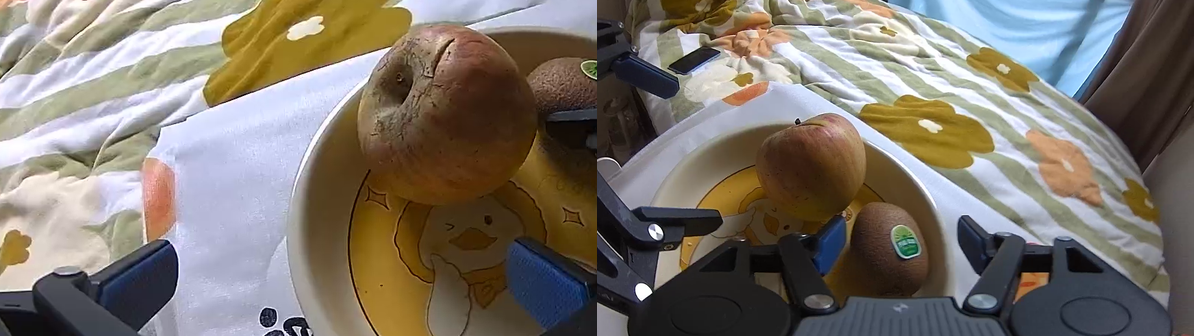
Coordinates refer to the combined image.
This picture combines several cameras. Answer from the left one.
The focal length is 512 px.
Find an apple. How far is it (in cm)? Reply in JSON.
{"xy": [444, 114], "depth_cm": 16.7}
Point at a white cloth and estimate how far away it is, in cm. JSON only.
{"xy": [226, 200], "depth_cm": 24.5}
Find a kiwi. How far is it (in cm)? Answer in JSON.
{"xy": [589, 88], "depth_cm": 19.5}
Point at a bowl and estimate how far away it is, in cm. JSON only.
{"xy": [312, 192], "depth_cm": 20.0}
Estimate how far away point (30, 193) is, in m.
0.534
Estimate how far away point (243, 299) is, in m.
0.207
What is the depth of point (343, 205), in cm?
21.4
